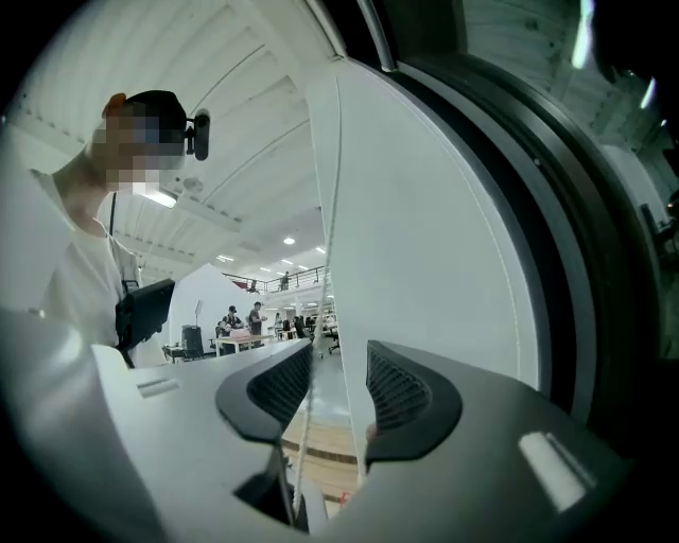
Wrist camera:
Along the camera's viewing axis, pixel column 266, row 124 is 0.99 m out.
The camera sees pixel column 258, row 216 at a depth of 1.98 m.
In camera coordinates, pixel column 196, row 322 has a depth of 3.24 m.
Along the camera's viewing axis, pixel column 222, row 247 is 2.28 m out.
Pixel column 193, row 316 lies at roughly 3.22 m from the camera.
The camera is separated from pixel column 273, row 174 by 1.50 m.
